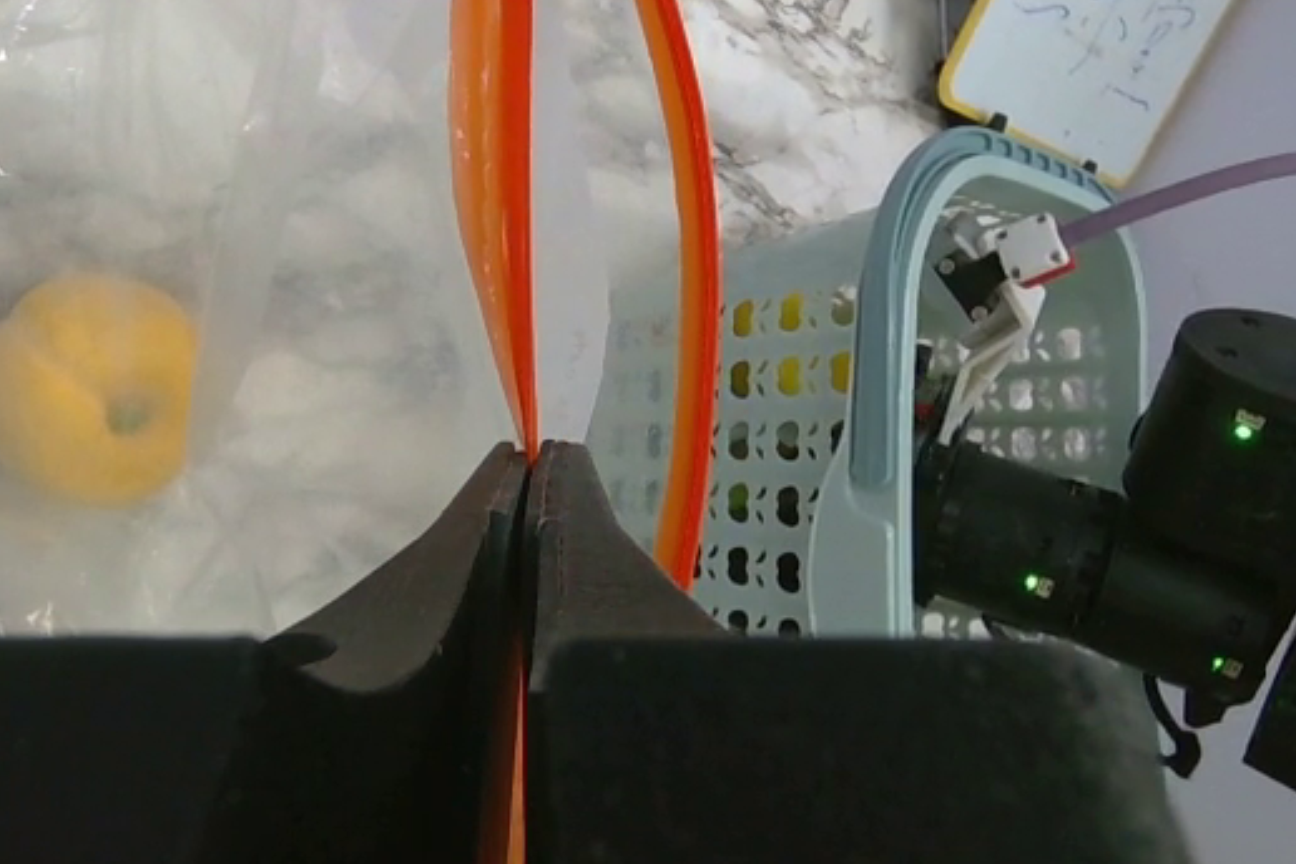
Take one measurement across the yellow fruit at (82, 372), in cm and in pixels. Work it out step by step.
True size ≈ 6.9 cm
Edge pixels: (69, 496), (94, 273)
Apparent size = sqrt((94 - 69)^2 + (496 - 273)^2) = 224 px
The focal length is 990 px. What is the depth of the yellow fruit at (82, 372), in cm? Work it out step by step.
Depth = focal length * true size / apparent size = 990 * 6.9 / 224 = 30.5 cm
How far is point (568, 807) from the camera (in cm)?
3.0
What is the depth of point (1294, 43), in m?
0.73
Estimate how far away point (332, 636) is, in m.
0.08
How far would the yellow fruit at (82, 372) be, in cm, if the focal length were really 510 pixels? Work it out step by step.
Depth = focal length * true size / apparent size = 510 * 6.9 / 224 = 15.7 cm
